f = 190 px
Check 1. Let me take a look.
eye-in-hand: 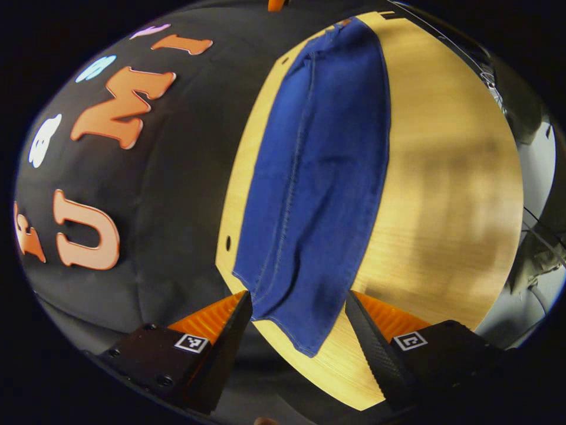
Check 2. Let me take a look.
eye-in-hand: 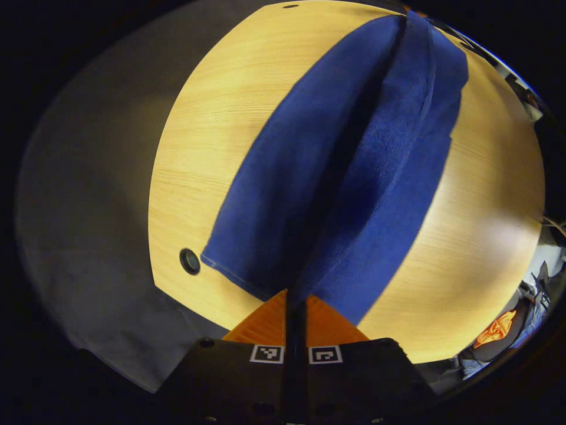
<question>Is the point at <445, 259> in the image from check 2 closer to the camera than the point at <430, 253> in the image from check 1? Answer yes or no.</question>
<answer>No</answer>
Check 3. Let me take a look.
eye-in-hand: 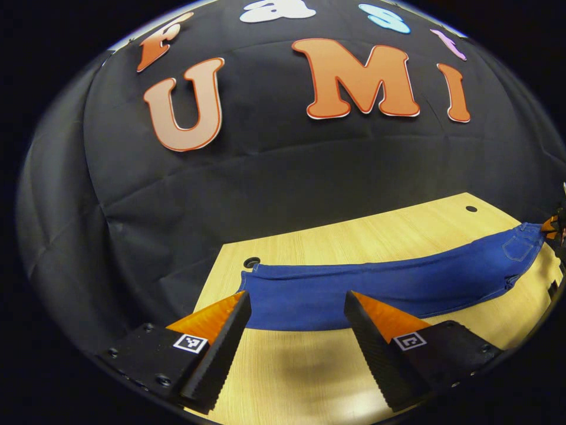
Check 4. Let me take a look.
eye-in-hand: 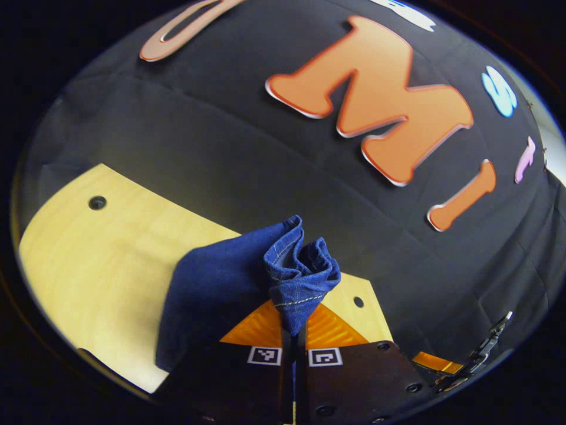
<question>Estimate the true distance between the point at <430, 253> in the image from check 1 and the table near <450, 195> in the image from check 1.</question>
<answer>0.058 m</answer>
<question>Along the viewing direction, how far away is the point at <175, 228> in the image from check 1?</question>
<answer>0.574 m</answer>
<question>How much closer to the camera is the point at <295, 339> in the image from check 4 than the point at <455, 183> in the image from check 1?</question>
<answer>0.029 m</answer>
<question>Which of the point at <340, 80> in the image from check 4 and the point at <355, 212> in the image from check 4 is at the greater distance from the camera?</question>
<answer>The point at <355, 212> in the image from check 4</answer>
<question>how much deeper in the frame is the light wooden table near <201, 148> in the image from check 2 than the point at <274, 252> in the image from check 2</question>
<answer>0.054 m</answer>
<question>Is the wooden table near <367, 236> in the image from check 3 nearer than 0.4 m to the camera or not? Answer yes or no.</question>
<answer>No</answer>
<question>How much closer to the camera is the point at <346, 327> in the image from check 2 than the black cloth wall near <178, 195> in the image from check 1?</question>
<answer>0.485 m</answer>
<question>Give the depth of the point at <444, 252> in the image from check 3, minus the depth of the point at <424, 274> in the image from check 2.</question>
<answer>0.153 m</answer>
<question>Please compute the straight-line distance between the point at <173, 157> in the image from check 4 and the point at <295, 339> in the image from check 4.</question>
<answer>0.440 m</answer>
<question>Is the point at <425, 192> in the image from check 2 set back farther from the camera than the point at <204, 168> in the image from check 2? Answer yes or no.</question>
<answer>No</answer>
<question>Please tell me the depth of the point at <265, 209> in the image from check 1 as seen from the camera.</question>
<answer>0.374 m</answer>
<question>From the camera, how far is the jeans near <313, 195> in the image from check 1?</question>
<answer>0.252 m</answer>
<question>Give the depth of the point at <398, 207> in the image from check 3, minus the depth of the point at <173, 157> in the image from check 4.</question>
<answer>0.245 m</answer>
